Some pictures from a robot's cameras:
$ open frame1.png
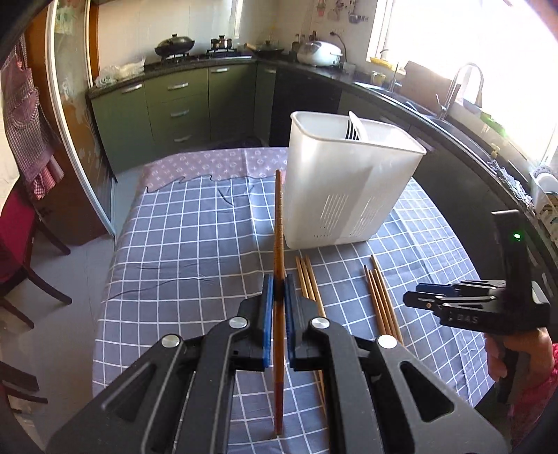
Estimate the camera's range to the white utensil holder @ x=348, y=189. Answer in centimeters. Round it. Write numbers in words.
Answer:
Twenty centimetres
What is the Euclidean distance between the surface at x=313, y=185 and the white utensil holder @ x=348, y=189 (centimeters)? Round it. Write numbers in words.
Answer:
Four centimetres
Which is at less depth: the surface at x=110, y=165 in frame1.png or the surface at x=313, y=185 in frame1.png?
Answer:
The surface at x=313, y=185 in frame1.png
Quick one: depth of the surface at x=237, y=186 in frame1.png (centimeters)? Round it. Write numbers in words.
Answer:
Thirty-five centimetres
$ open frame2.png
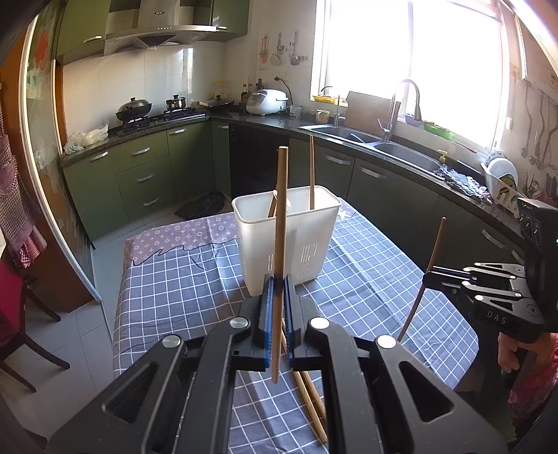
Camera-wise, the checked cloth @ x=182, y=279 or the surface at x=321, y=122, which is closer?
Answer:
The checked cloth @ x=182, y=279
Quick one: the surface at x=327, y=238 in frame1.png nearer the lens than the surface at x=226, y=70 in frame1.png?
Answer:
Yes
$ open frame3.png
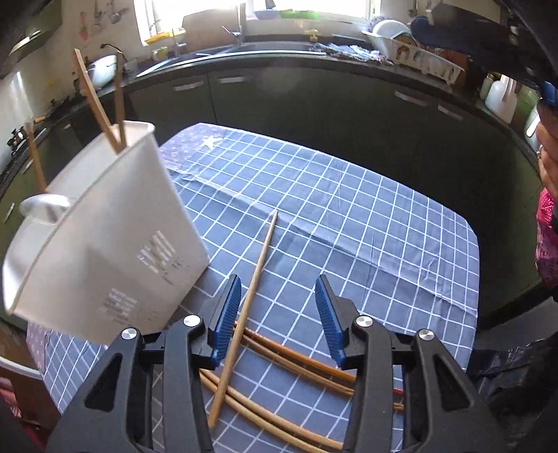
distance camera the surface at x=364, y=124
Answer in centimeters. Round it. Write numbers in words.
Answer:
Sixty-six centimetres
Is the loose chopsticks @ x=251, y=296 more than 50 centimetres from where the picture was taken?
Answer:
No
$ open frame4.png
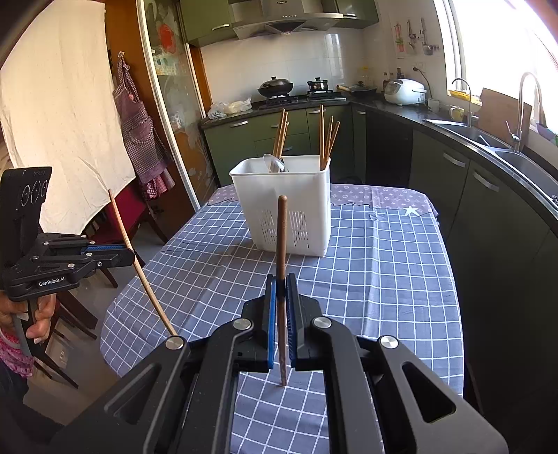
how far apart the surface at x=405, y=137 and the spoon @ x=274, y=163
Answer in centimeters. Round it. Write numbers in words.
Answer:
One hundred centimetres
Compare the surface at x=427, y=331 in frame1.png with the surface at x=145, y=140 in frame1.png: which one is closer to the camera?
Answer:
The surface at x=427, y=331 in frame1.png
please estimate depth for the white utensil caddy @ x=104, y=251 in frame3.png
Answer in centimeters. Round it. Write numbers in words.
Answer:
Nine centimetres
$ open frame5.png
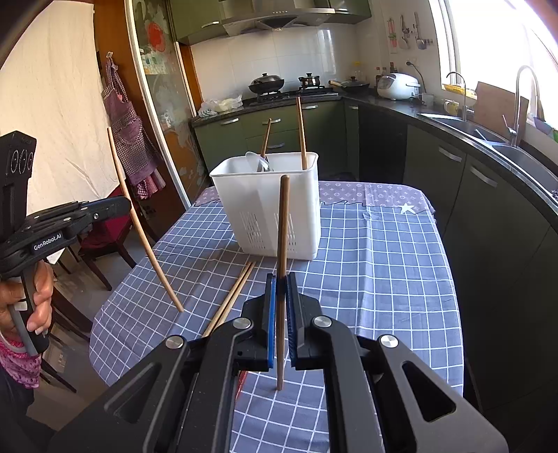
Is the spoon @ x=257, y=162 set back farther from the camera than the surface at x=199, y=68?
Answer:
No
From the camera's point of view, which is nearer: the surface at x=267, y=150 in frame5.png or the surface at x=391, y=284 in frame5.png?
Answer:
The surface at x=391, y=284 in frame5.png
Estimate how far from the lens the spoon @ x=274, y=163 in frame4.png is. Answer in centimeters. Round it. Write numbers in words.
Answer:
Thirty-two centimetres
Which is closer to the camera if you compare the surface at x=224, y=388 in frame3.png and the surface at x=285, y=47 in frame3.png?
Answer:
The surface at x=224, y=388 in frame3.png
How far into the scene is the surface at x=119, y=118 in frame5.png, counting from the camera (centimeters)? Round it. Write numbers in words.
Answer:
Eighty-nine centimetres
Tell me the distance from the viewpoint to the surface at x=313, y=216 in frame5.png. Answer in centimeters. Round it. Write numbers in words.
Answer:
Twenty-eight centimetres
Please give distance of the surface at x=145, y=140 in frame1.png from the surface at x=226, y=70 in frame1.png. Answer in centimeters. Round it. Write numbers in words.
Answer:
Eighty-one centimetres
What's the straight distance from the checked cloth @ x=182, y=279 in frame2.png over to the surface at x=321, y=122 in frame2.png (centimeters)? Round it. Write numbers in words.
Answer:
One hundred thirty-nine centimetres
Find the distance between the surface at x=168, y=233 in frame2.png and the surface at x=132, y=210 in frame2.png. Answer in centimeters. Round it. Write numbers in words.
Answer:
One hundred thirty-eight centimetres
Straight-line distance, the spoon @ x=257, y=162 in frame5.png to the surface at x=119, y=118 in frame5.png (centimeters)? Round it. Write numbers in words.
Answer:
One hundred twenty-two centimetres
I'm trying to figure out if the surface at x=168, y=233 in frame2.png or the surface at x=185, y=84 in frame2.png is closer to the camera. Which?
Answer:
The surface at x=168, y=233 in frame2.png
